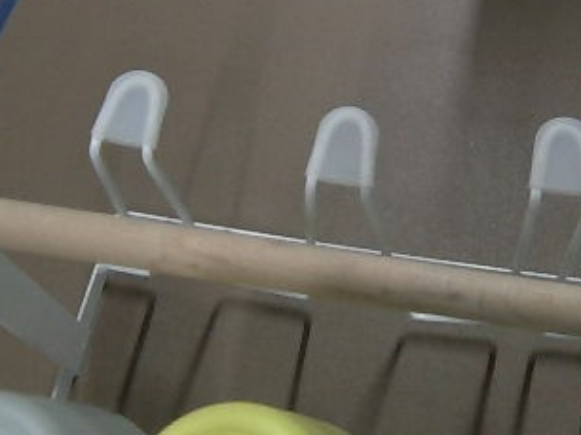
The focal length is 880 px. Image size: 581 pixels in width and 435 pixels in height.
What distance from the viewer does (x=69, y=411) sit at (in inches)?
10.31

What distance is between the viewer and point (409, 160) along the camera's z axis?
43.6 cm

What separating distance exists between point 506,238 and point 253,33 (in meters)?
0.18

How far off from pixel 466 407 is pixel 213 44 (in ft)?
0.75

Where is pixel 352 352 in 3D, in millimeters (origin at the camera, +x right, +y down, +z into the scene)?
(28, 60, 400)

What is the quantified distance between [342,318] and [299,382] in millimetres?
34

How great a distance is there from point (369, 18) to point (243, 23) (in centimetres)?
6.8

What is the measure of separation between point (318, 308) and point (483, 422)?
0.09 m

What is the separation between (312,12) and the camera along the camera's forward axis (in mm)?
477

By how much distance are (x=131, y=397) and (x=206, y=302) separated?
0.05 meters

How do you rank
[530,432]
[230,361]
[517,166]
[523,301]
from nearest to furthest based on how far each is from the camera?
[523,301] < [530,432] < [230,361] < [517,166]

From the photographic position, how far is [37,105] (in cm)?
47.0

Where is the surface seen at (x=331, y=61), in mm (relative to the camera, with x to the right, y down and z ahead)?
(21, -83, 463)

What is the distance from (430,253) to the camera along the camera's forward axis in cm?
41.5

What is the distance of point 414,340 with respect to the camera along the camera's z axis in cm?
39.9

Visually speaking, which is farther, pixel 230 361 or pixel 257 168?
pixel 257 168

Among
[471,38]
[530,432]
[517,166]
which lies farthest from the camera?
[471,38]

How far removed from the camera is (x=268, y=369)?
400 millimetres

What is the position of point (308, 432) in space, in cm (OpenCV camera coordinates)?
(0.5, 5.6, 23.7)

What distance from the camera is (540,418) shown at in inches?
14.97

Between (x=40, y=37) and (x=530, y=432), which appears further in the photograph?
(x=40, y=37)

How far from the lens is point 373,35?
0.47 m

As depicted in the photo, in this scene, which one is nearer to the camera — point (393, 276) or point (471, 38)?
point (393, 276)
